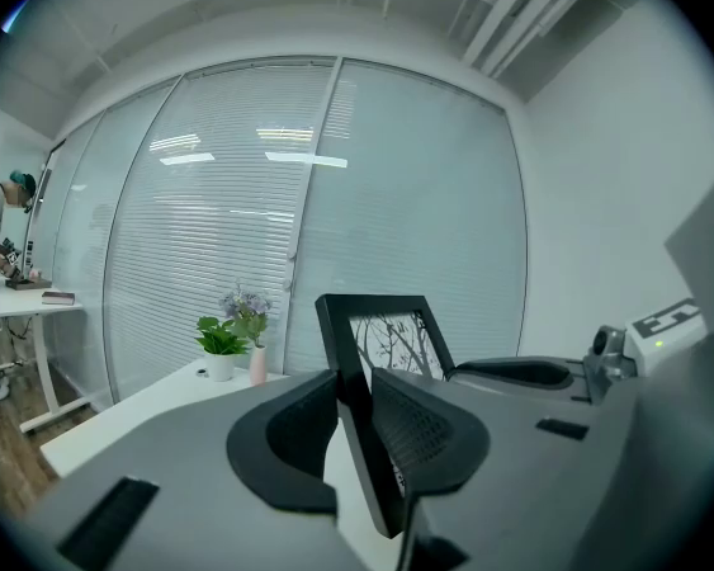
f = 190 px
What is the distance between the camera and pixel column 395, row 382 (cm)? It's about 9.2 centimetres away.
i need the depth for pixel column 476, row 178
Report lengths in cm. 75.3 centimetres, roughly.
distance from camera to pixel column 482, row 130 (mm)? It's about 772 millimetres away.
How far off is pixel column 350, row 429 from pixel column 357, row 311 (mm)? Estimated: 78 millimetres.
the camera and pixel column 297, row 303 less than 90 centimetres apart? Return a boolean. true
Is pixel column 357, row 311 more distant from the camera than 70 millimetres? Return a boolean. true
